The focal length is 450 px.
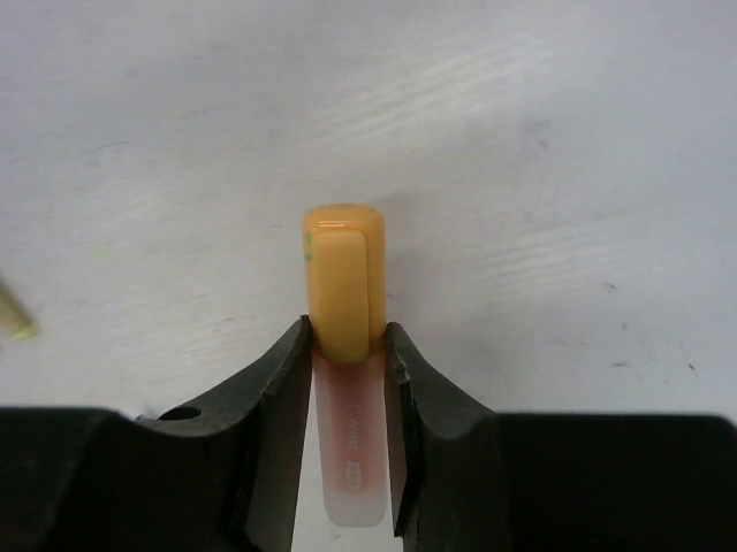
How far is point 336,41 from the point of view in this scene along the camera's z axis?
0.179m

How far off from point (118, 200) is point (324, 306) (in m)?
0.147

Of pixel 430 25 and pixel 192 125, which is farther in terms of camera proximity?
pixel 192 125

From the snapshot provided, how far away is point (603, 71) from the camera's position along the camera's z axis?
167 mm

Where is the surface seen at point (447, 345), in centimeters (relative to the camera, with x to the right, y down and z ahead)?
(3.7, 2.9, 21.1)

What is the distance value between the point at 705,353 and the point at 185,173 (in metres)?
0.243

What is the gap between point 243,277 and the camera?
0.218 metres

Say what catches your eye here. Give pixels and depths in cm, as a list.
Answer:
- yellow-orange cap [343,276]: 12.6 cm
- pale pink pen [349,460]: 15.5 cm

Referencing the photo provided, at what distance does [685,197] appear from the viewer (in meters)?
0.175

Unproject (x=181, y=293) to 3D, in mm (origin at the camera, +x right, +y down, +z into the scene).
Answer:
(-94, 6, 226)

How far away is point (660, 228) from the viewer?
18.0cm

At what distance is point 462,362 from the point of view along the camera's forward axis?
212mm

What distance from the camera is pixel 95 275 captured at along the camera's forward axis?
0.760ft

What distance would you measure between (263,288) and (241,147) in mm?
65

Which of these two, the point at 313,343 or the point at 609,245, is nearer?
the point at 313,343

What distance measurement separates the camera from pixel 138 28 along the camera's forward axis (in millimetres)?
190

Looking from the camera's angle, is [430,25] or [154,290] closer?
[430,25]

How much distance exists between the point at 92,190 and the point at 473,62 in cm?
18.5
